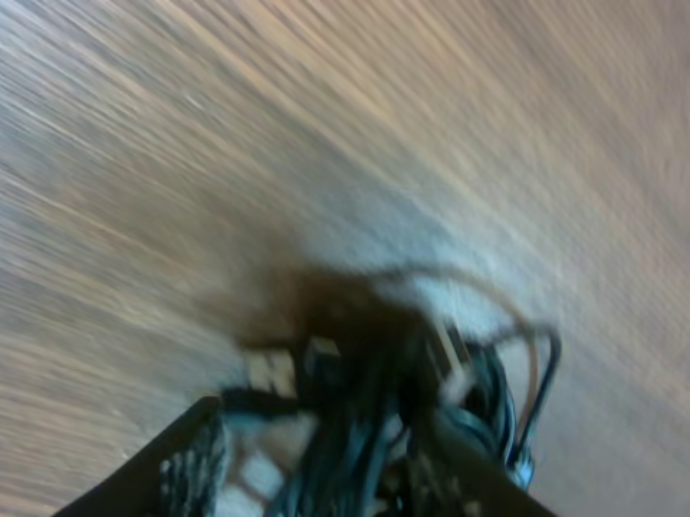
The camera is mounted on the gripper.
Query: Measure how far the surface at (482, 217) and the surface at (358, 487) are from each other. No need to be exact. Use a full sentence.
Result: distance from the surface at (482, 217) to the surface at (358, 487) is roughly 3 inches
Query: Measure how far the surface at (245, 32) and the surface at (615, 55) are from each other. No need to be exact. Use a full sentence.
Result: distance from the surface at (245, 32) to the surface at (615, 55) is roughly 4 inches
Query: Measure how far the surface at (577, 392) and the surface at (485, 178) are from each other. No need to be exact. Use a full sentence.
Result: distance from the surface at (577, 392) to the surface at (485, 178) is roughly 4 inches
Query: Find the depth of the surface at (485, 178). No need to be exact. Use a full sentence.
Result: The distance from the camera to the surface at (485, 178) is 6 inches.
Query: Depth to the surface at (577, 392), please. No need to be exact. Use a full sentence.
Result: The range from the camera to the surface at (577, 392) is 8 inches.
